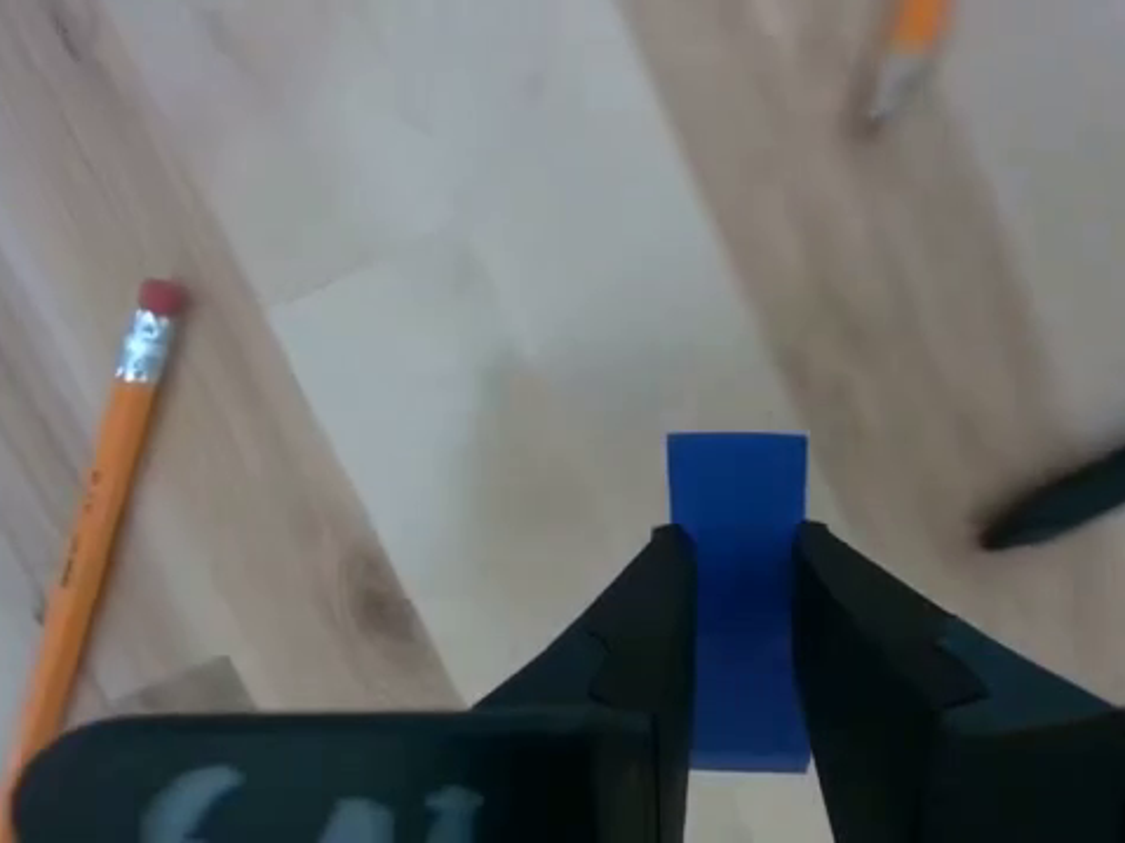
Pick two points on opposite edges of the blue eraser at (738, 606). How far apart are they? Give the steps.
Actual size ≈ 4.3 cm
Edges: (737, 432), (739, 770)
Size in the image = √((739 − 737)² + (770 − 432)²) = 338 px
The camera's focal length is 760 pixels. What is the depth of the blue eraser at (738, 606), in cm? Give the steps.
Distance = focal length × actual size / size in the image = 760 × 4.3 / 338 = 9.7 cm
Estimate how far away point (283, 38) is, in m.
0.132
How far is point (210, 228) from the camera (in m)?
0.139
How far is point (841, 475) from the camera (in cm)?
13.4
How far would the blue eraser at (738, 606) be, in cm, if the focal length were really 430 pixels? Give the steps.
Distance = focal length × actual size / size in the image = 430 × 4.3 / 338 = 5.5 cm
